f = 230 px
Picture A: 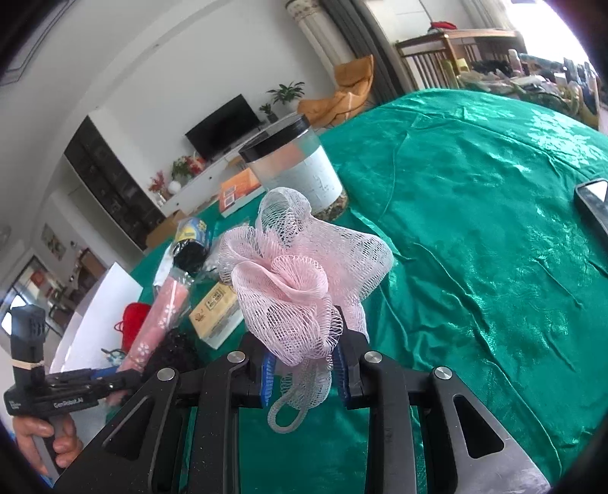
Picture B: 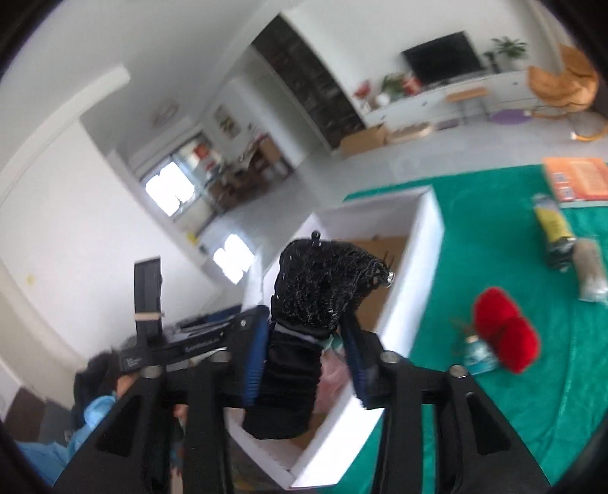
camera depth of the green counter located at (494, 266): 28.2 centimeters
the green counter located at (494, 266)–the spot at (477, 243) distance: 6.4 centimeters
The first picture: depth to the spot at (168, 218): 265.6 centimeters
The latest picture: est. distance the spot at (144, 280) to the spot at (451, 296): 42.7 centimeters
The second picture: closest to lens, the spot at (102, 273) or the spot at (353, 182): the spot at (102, 273)
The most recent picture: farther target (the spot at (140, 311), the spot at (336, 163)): the spot at (336, 163)
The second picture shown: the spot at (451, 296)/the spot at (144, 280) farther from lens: the spot at (451, 296)
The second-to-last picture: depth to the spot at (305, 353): 9.2 centimeters
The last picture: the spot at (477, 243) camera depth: 33.3 centimeters
